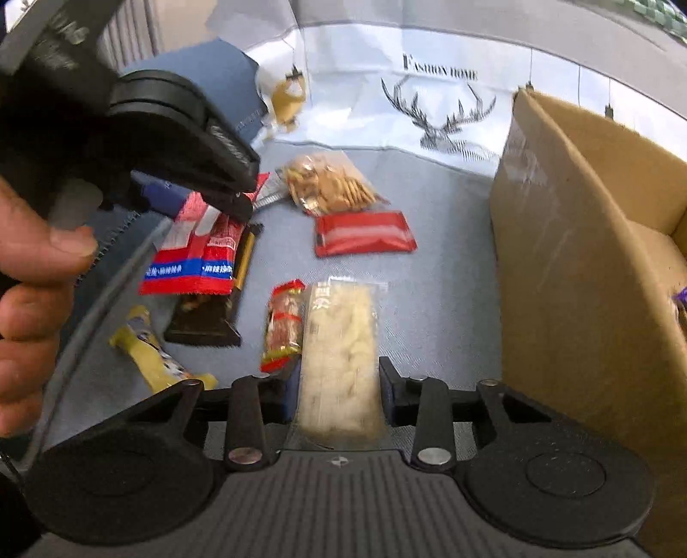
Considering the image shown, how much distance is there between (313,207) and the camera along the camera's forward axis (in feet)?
0.97

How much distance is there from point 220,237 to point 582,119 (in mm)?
338

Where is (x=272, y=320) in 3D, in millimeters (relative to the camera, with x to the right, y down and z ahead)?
(-44, 21, 202)

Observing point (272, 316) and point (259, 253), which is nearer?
point (272, 316)

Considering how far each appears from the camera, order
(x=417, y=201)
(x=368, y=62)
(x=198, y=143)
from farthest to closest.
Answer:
(x=368, y=62) → (x=417, y=201) → (x=198, y=143)

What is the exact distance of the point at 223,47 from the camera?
35.8 centimetres

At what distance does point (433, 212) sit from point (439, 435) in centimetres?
26.9

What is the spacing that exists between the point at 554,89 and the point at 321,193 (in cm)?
46.2

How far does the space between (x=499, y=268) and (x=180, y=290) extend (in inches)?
9.44

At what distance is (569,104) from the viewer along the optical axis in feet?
0.68

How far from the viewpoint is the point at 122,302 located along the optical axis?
23.3 cm

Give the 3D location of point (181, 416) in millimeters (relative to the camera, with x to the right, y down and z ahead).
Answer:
(-39, 32, 68)

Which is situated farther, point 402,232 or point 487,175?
point 487,175

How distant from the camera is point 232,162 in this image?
12.6 cm

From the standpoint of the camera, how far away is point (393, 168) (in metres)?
0.35

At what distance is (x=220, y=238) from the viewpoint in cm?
18.8

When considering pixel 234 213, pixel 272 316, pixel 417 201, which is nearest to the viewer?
pixel 234 213

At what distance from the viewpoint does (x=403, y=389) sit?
0.10 m

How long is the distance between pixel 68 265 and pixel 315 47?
52.3 cm

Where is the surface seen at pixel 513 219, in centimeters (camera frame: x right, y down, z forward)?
(13.6, -5.3, 22.0)

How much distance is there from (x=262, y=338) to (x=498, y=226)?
225 millimetres

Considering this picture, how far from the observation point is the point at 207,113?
0.10 m

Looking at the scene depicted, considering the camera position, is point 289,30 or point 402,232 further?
point 289,30
